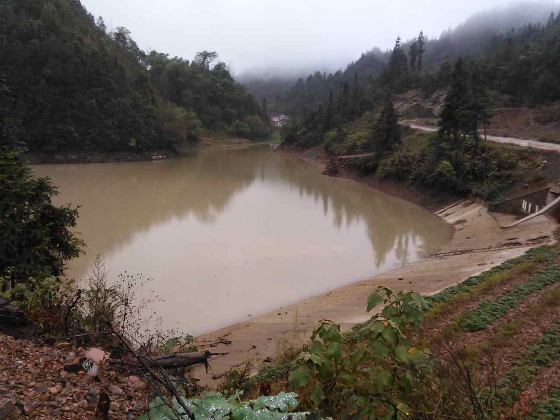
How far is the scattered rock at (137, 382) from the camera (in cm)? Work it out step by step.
Endpoints: (128, 382), (145, 382)
Actual size ≈ 13.6 cm
Apparent size = 145 - 128 = 17 px
Focal length ≈ 380 px
Depth = focal length · actual size / apparent size = 380 · 13.6 / 17 = 304.0 cm
